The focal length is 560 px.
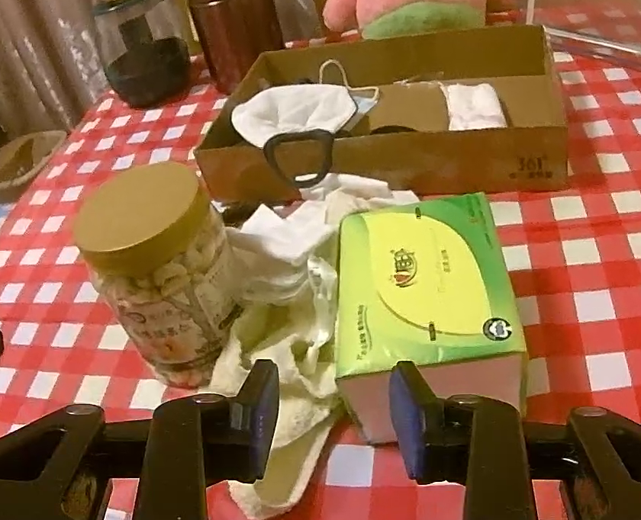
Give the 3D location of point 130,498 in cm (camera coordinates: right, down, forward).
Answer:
(-12.3, 15.5, 33.3)

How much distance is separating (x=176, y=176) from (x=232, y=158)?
0.499 ft

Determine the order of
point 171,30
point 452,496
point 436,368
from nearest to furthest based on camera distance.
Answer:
point 436,368, point 452,496, point 171,30

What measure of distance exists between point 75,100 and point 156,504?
226.5cm

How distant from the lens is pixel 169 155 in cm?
66.3

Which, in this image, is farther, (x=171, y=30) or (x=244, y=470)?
(x=171, y=30)

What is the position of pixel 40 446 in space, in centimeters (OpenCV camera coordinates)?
(-4.4, 3.0, 7.9)

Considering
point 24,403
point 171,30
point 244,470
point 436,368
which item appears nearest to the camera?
point 244,470

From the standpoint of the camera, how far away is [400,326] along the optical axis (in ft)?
0.958

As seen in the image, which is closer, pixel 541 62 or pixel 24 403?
pixel 24 403

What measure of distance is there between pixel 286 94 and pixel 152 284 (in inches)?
9.89

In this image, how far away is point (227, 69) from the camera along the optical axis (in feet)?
2.376

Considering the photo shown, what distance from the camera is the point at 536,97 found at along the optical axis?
565 mm

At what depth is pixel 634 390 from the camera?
312 mm

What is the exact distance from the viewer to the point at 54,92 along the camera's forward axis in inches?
77.51

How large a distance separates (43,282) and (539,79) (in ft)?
1.912

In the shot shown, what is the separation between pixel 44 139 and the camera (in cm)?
209.2

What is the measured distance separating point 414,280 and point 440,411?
0.218 meters

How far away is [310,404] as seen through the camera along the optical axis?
0.342 m

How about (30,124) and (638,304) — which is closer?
(638,304)

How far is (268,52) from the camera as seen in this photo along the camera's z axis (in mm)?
661

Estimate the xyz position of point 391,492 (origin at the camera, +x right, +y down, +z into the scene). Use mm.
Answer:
(40, 136, 312)

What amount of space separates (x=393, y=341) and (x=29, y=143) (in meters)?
2.278
